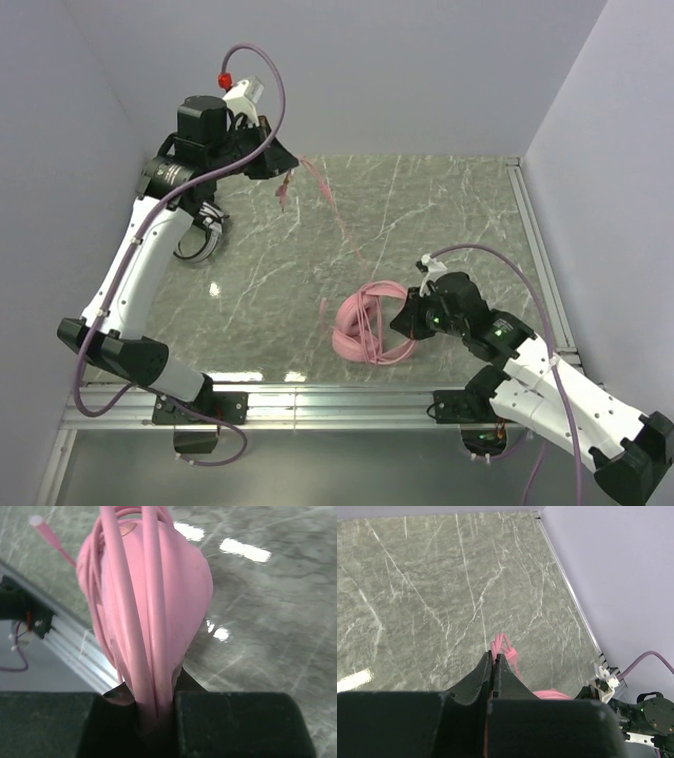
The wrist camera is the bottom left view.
Q1. How far apart, point to point, are the aluminium rail at pixel (74, 647) and the surface at (67, 673)? Reply in plain English.
A1. Straight-line distance, the aluminium rail at pixel (74, 647) to the surface at (67, 673): 57 millimeters.

Q2. Camera distance of the aluminium rail at pixel (74, 647)? Answer in a sentence.
A2. Relative to the camera, the aluminium rail at pixel (74, 647) sits at a depth of 387 millimeters.

Q3. Which is closer to the camera if you compare the surface at (253, 588) and the surface at (67, 673)? Answer in a sentence.
A3. Between the surface at (253, 588) and the surface at (67, 673), the one more in the foreground is the surface at (253, 588).

Q4. Judging by depth only, is the surface at (20, 608) nearer to the viewer than the surface at (176, 624)?
A4. Nope.

Q5. Depth of the surface at (241, 533) from the viewer? Answer in a sentence.
A5. The surface at (241, 533) is at a depth of 222 millimeters.

